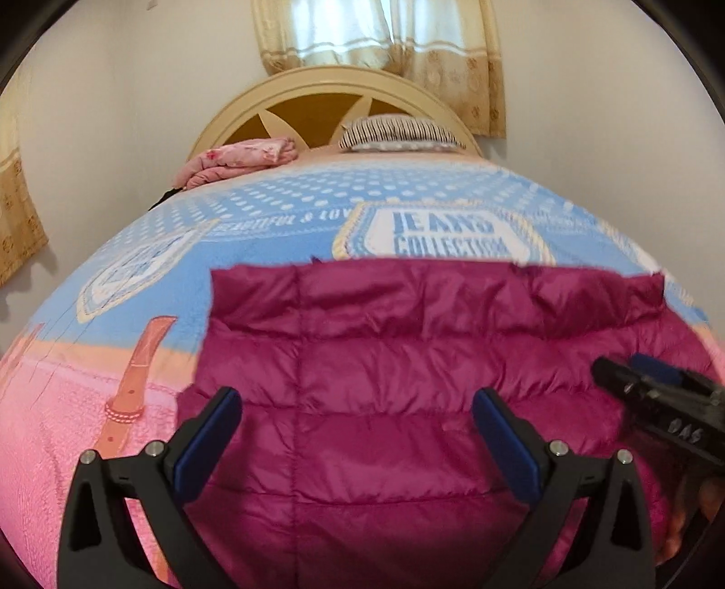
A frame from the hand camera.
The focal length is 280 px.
Could you check which is nearer to the camera, the striped pillow at 399,132 or the folded pink floral quilt at 239,158?
A: the striped pillow B: the folded pink floral quilt
B
ok so point 164,415 and the cream headboard at 316,86, which one is further away from the camera in this shot
A: the cream headboard at 316,86 B: point 164,415
A
depth from camera for point 475,110
A: 219 centimeters B: 119 centimeters
B
What is the true 3D distance from the cream headboard at 316,86 to point 475,110?
A: 27 centimeters B: 40 centimeters C: 60 centimeters D: 90 centimeters
D
